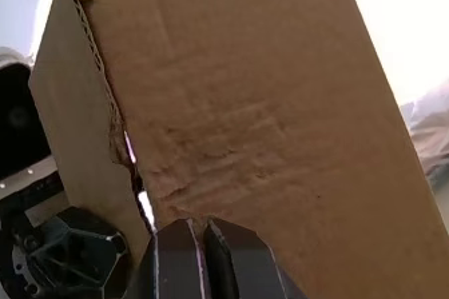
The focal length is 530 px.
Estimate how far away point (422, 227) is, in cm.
12.3
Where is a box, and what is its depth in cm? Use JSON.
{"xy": [223, 51], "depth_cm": 11.5}
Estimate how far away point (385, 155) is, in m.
0.123
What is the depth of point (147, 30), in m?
0.110
